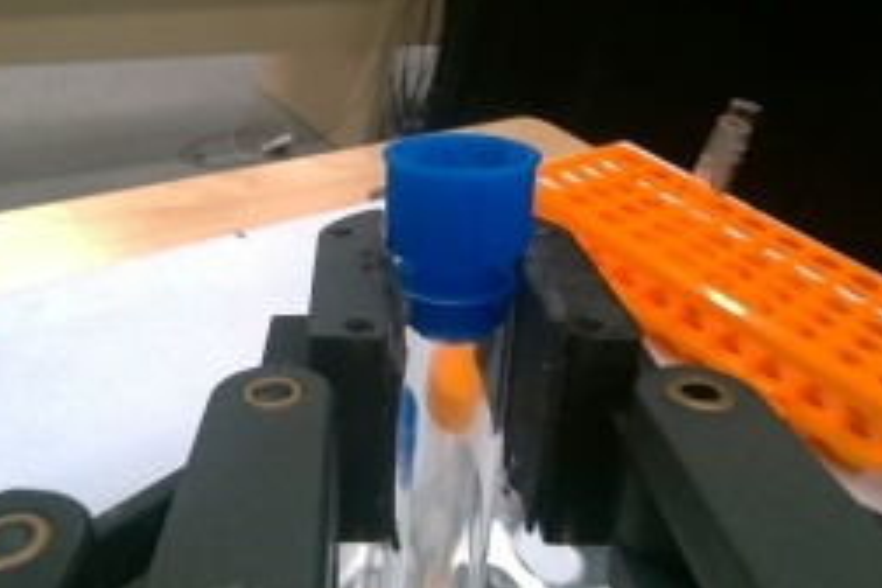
[INFO] estimated width of the matt blue plastic cap: 0.018 m
[INFO] the orange rack distance from lens: 0.352 m
[INFO] camera range to the matt blue plastic cap: 0.089 m
